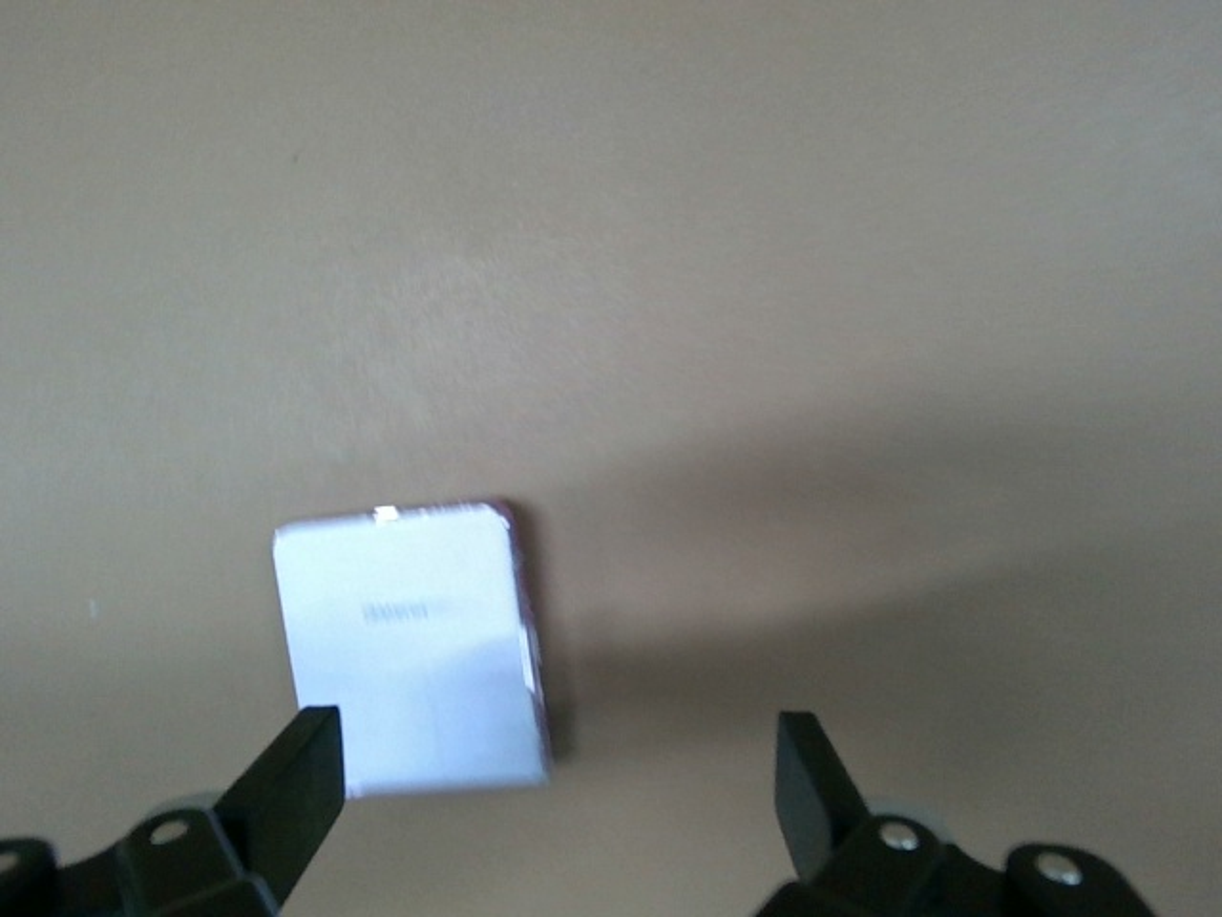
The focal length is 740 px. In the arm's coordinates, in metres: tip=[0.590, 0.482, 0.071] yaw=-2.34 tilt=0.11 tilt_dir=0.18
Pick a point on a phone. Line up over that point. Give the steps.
Phone: pixel (405, 652)
Spot straight below the gripper: (599, 638)
Gap right in the image ≈ -0.058 m
Gap up in the image ≈ 0.000 m
Image right, in the arm's axes = (cos(yaw), sin(yaw)) = (cos(-2.34), sin(-2.34)) = (-0.696, -0.718)
Image up, in the arm's axes = (-sin(yaw), cos(yaw)) = (0.718, -0.696)
Move = gap right * image right + gap up * image up = -0.058 * (-0.696, -0.718) + 0.000 * (0.718, -0.696) = (0.040, 0.042) m
Target = tip + move = (0.590, 0.482) + (0.040, 0.042) = (0.630, 0.524) m
Distance to move = sqrt(0.040^2 + 0.042^2) = 0.058 m
Lined up before moving (within 0.02 m)? 0.058 >= 0.02, so no
